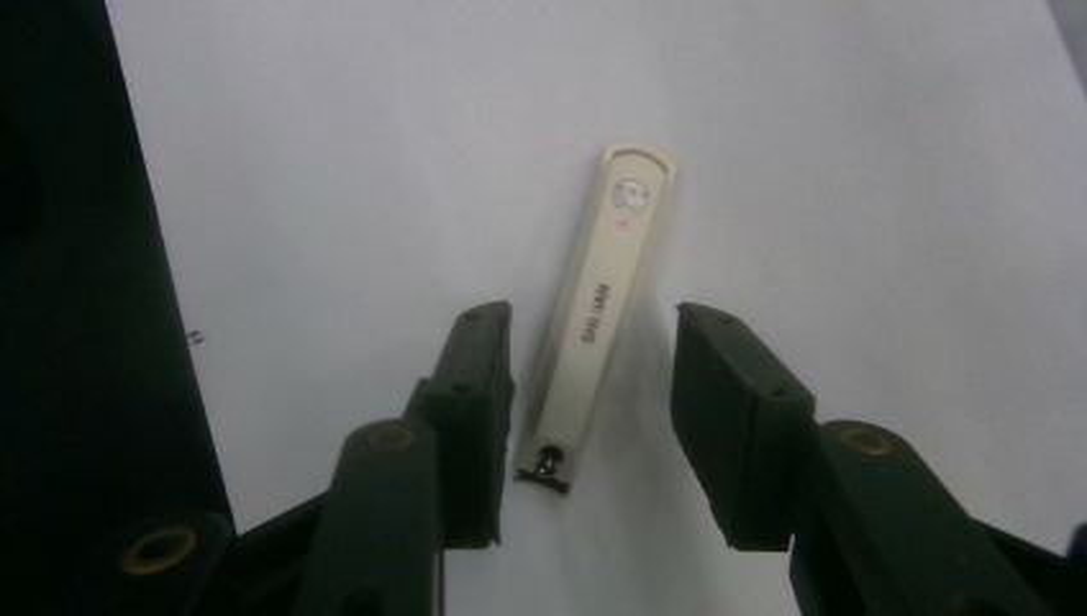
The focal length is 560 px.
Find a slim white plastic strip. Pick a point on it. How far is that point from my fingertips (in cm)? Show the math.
Where the fingertips would meet: at (586, 340), depth: about 11.2 cm
Slim white plastic strip: at (624, 211), depth: about 11.6 cm
Forward = object depth - fingertip depth = 11.6 - 11.2 = 0.4 cm
Right of the fingertips: about 0.8 cm
Down from the fingertips: about -2.6 cm
Straight-line distance = sqrt(forward^2 + right^2 + down^2) = sqrt(0.4^2 + 0.8^2 + (-2.6)^2) = 2.7 cm
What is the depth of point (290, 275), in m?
0.116
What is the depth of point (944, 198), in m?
0.118
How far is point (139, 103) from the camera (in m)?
0.119
